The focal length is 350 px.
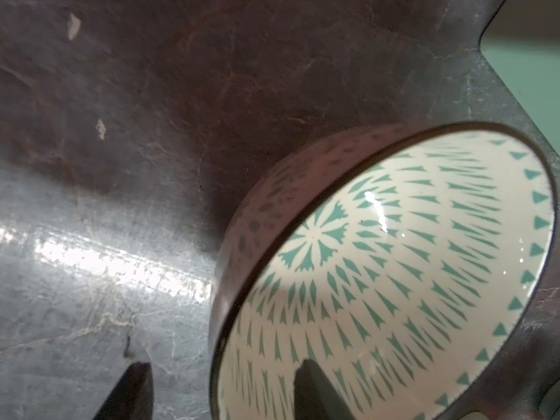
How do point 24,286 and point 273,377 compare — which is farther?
point 273,377

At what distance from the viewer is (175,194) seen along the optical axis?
0.413 feet

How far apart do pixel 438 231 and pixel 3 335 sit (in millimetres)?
169

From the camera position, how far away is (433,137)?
0.083 m

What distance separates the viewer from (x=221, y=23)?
108 mm

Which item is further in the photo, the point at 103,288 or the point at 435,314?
the point at 435,314

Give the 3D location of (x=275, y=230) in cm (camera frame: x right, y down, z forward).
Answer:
(-0.2, 0.4, 7.7)

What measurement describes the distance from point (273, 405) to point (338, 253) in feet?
0.213

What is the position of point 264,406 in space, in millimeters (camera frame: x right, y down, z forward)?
(-6, 61, 125)

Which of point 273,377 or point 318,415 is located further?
point 273,377

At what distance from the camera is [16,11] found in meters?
0.080

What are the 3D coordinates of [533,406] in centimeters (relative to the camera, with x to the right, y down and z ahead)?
(23.2, 17.0, 39.2)

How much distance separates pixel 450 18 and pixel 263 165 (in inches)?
3.70

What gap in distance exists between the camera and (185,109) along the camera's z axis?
0.114 m

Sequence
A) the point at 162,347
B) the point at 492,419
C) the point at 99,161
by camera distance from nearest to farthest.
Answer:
1. the point at 99,161
2. the point at 162,347
3. the point at 492,419

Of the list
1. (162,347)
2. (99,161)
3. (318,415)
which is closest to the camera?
(318,415)

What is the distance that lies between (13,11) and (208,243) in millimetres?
98

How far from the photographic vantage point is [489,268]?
145 millimetres

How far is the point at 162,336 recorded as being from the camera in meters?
0.152

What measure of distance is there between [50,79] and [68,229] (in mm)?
47

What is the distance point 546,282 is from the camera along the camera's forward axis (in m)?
0.291

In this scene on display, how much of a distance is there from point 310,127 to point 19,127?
0.334ft

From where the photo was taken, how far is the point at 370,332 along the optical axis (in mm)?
167
